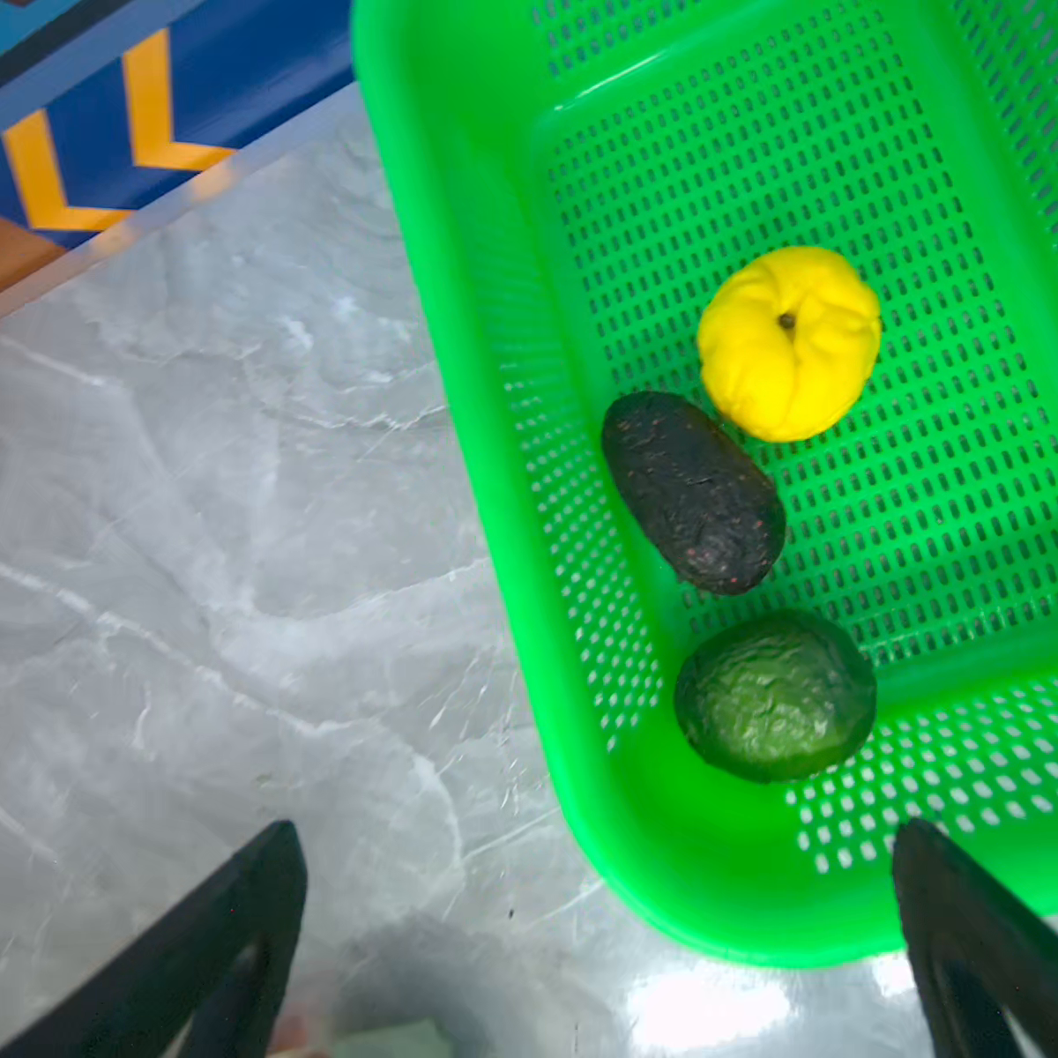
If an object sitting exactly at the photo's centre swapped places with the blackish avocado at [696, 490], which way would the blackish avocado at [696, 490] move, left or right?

left

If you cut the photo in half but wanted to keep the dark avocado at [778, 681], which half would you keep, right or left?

right

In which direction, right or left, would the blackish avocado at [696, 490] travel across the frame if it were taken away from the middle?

right

